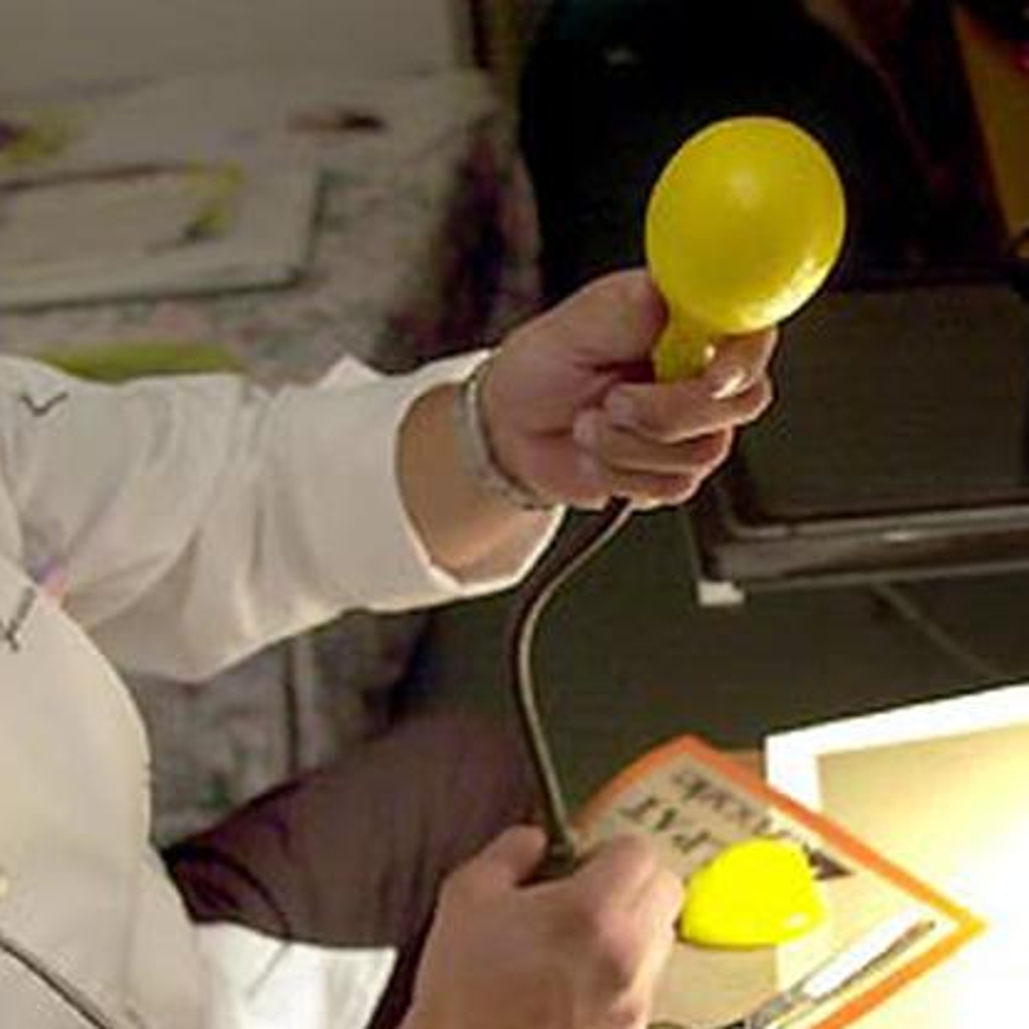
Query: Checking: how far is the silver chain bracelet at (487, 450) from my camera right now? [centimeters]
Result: The camera is 150.3 cm from the silver chain bracelet at (487, 450).
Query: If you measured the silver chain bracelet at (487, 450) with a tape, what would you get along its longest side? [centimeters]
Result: I'd guess 6.3 cm.
